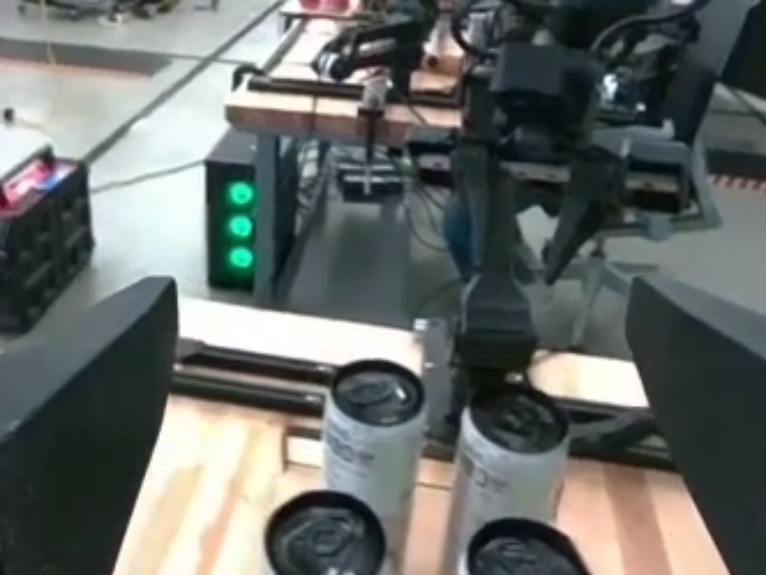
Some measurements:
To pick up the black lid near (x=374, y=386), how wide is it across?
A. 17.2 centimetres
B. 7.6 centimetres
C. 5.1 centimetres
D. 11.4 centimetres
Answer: C
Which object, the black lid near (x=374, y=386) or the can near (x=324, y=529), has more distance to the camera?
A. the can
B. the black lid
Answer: B
